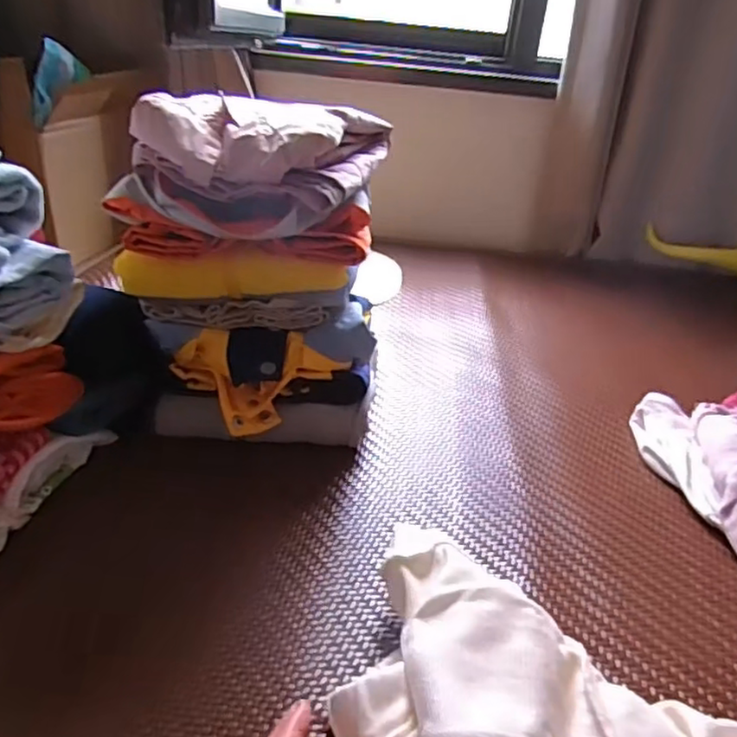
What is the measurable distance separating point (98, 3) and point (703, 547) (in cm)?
134.8

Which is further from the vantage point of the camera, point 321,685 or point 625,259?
point 625,259

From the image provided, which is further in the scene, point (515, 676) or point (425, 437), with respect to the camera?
point (425, 437)

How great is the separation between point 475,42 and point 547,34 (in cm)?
14.7

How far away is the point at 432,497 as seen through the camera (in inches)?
25.58

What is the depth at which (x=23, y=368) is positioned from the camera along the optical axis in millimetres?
540

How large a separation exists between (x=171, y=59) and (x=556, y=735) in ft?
4.132

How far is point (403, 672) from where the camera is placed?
1.326ft

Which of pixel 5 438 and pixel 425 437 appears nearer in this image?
pixel 5 438

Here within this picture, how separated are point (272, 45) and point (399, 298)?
0.638 meters

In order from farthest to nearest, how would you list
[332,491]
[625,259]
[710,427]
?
1. [625,259]
2. [710,427]
3. [332,491]

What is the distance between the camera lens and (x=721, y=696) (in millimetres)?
459

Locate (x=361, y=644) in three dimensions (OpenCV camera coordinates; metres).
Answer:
(-0.005, 0.206, 0.482)

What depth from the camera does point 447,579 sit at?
17.52 inches

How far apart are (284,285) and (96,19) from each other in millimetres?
947

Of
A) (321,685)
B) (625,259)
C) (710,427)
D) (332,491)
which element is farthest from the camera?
(625,259)

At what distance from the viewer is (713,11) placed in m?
1.128

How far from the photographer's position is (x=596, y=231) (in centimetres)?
133.8

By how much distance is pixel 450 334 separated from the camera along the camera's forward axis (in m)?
0.987

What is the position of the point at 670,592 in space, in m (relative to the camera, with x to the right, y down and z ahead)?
(0.258, 0.191, 0.550)

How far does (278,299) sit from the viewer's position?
0.643 meters

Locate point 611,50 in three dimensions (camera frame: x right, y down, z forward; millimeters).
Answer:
(434, -569, 1155)

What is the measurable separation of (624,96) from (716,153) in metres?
0.213
